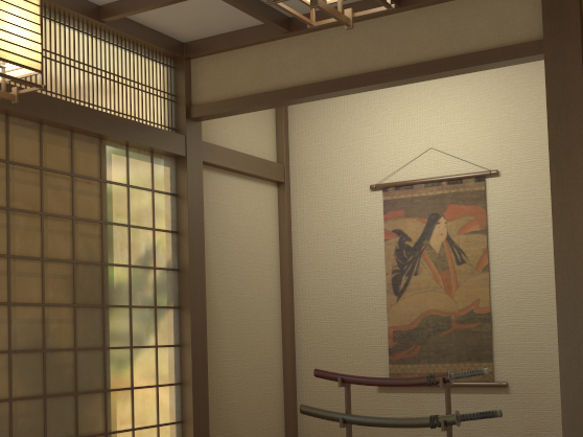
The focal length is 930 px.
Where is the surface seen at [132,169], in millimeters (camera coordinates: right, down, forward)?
(-996, -304, 5762)

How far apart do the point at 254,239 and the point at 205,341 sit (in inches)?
43.7

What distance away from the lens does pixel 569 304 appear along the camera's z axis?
4900 millimetres

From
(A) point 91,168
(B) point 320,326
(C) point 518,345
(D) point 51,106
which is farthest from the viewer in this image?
(B) point 320,326

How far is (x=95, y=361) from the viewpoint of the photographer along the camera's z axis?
5.28 m

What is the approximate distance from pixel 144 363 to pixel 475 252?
2.48 meters

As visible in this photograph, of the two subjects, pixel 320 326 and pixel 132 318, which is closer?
pixel 132 318

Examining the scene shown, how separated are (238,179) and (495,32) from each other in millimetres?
2281

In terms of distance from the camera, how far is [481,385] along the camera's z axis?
21.3ft

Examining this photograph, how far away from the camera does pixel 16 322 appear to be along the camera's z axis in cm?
476

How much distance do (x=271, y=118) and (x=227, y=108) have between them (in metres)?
1.33

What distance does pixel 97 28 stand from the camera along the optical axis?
220 inches

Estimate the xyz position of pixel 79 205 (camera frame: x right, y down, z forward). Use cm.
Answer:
(-122, -8, 529)

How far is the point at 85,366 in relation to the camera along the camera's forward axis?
5.20 metres

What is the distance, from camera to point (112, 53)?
18.7 ft

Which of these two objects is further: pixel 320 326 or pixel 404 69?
pixel 320 326

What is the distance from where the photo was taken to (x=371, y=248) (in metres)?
7.02

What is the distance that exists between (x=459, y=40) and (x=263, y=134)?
2204mm

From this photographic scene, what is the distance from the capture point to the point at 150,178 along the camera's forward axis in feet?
19.5

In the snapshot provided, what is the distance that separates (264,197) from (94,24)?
2.16 m

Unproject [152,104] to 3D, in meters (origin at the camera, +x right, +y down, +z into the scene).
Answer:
(-0.91, -0.74, 6.02)

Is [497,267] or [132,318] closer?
[132,318]

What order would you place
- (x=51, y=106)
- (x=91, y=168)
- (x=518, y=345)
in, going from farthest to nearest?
(x=518, y=345) > (x=91, y=168) > (x=51, y=106)
